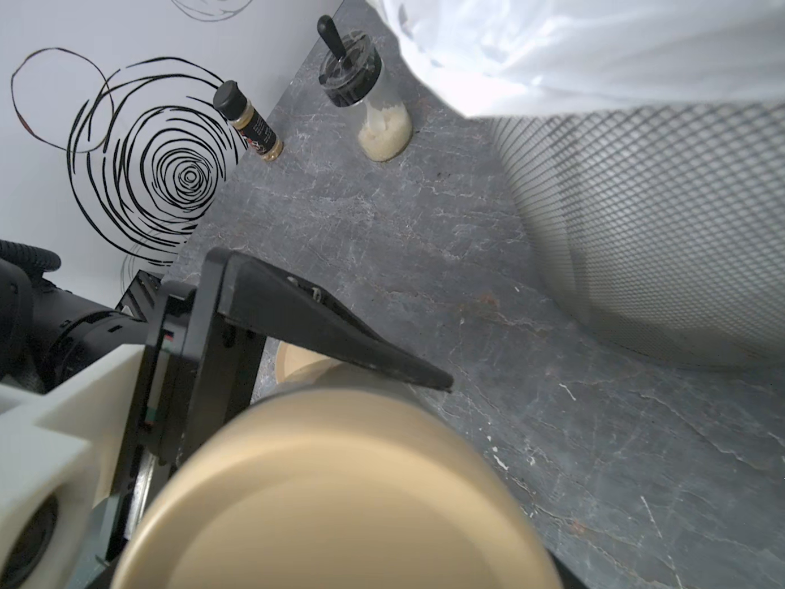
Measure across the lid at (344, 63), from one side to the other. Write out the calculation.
Real size: about 5.2 cm
Opposite edges: (330, 51), (372, 87)
Size in the image = sqrt((372 - 330)^2 + (87 - 51)^2) = 55 px
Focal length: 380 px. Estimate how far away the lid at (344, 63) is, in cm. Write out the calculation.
Distance from the camera = focal length * real size / size in the image = 380 * 5.2 / 55 = 35.9 cm
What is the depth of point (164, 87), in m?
0.58
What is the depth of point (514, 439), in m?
0.31
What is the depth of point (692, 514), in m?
0.24
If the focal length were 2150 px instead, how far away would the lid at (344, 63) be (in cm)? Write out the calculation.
Distance from the camera = focal length * real size / size in the image = 2150 * 5.2 / 55 = 203.3 cm
